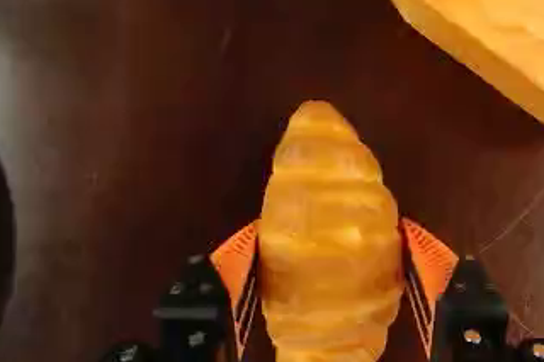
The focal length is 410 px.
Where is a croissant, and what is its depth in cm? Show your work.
Location: (328, 221)
Edges: (261, 269), (400, 263)
Apparent size = sqrt((400 - 261)^2 + (269 - 263)^2) = 139 px
Real size ≈ 5.6 cm
Depth = focal length * real size / apparent size = 410 * 5.6 / 139 = 16.5 cm
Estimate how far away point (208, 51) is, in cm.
20.5
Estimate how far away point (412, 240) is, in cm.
17.5
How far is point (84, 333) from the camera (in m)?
0.20
